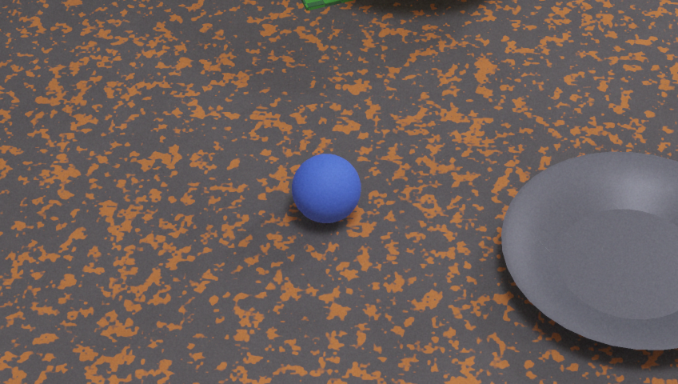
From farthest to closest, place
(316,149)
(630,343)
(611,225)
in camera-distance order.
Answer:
(316,149) > (611,225) > (630,343)

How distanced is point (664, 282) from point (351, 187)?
181mm

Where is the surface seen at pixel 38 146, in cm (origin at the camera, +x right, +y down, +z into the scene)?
(-18.4, -2.8, 86.8)

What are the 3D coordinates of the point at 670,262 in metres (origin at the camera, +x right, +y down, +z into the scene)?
(0.185, 0.040, 0.790)

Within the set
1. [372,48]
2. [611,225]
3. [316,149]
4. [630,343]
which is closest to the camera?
[630,343]

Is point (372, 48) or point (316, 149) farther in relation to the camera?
point (372, 48)

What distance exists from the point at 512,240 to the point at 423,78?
0.531 ft

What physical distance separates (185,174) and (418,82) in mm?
164

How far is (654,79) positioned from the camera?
0.90 meters

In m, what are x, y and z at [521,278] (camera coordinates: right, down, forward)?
(0.099, 0.047, 0.766)

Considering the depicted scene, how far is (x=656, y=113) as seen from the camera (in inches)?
34.67

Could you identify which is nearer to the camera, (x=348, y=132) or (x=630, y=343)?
(x=630, y=343)

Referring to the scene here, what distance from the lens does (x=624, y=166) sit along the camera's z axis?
0.83 meters

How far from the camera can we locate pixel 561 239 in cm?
80.3

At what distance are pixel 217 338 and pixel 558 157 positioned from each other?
241 mm

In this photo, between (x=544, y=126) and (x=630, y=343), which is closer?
(x=630, y=343)

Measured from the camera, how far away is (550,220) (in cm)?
80.6

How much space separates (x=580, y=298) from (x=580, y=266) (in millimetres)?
24

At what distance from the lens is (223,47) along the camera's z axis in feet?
3.05

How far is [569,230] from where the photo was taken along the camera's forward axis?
0.81m

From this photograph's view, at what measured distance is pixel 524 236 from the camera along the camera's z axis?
2.597ft

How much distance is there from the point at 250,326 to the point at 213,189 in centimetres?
10.7

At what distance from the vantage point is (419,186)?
0.84m
